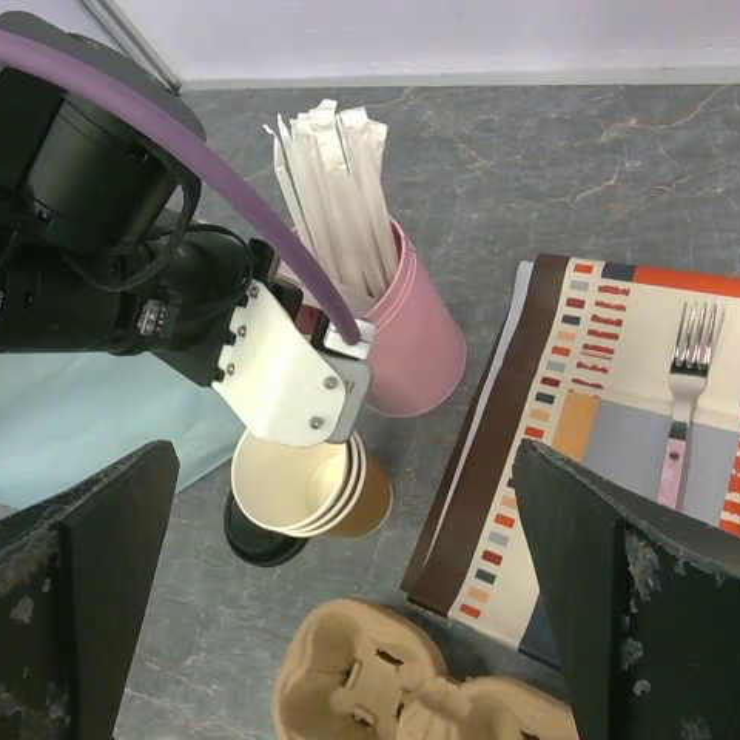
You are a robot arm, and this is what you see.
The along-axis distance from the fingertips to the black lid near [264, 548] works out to 0.133 metres.
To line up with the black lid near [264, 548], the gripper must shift left.
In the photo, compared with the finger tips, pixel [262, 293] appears higher.
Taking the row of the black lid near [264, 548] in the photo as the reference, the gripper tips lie above it.
